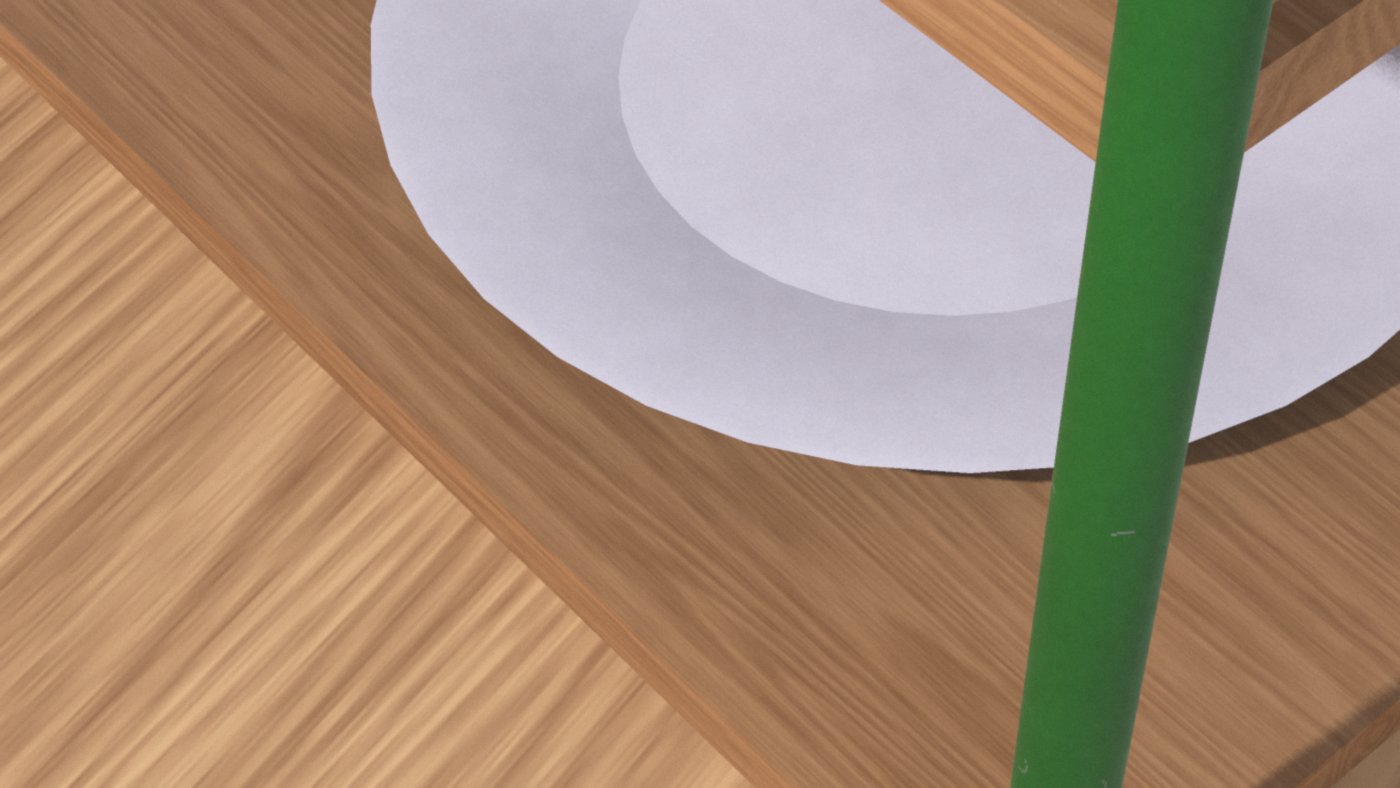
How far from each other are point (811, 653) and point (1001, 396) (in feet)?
0.162

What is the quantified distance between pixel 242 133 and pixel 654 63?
0.070m

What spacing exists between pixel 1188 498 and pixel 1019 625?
0.036 meters

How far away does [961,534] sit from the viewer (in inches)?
17.29

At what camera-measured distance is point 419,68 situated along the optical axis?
483 mm

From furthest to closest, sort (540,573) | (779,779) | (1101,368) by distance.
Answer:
(540,573) > (779,779) > (1101,368)

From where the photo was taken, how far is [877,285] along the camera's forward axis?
46.6 centimetres

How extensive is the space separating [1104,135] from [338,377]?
231 mm

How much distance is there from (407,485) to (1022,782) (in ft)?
0.487

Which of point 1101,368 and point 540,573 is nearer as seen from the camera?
point 1101,368

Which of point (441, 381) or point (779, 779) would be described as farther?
point (441, 381)

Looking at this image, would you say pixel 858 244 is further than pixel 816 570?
Yes

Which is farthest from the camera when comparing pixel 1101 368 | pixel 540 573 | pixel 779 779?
pixel 540 573

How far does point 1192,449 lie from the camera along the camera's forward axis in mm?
449

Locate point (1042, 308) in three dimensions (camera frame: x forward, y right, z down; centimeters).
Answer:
(46.2, 5.4, -1.3)

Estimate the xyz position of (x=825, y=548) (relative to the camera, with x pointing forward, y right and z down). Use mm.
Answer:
(438, 19, 23)

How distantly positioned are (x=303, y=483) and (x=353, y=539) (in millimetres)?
14

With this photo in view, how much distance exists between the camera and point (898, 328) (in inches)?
17.99

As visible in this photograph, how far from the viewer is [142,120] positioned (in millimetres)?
496

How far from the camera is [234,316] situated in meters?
0.482

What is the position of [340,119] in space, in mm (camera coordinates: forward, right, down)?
(496, -61, -46)

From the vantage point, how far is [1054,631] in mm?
315

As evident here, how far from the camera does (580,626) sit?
0.442 m
